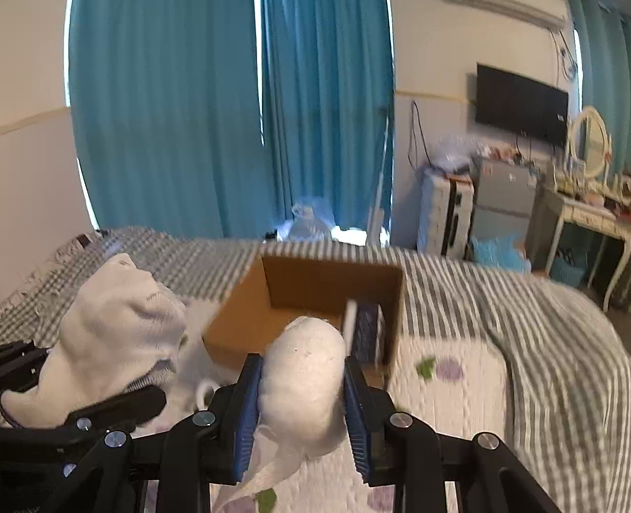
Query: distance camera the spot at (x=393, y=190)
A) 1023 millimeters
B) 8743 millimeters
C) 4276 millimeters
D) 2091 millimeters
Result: D
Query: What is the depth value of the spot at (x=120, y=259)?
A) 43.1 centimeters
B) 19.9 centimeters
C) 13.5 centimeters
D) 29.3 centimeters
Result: C
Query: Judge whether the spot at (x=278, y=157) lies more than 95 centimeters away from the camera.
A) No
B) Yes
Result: B
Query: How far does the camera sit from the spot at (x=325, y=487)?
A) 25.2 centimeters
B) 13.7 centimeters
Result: A
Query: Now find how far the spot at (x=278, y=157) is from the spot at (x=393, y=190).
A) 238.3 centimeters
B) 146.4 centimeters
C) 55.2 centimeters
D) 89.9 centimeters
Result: D
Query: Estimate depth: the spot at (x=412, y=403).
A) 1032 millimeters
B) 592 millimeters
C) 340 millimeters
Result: C
